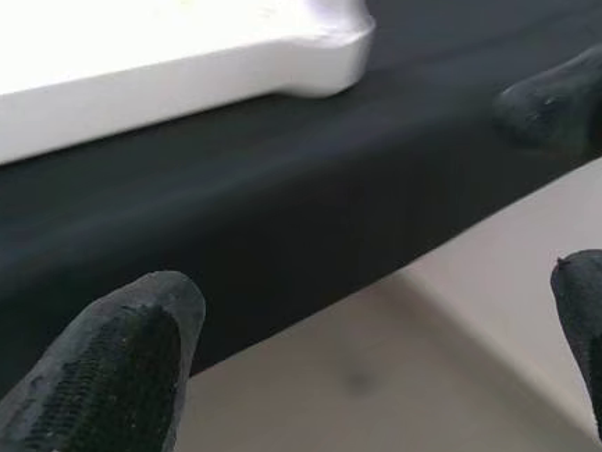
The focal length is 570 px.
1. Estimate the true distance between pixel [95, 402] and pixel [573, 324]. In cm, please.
It comes to 7.1 cm.
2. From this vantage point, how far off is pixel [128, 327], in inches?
I'd say 3.0 in.
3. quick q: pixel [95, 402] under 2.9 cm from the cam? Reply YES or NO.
NO
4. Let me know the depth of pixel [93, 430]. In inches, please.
Approximately 2.6 in.
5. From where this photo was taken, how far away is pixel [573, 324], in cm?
Maybe 8.9 cm.
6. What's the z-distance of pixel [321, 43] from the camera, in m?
Roughly 0.289 m from the viewpoint.
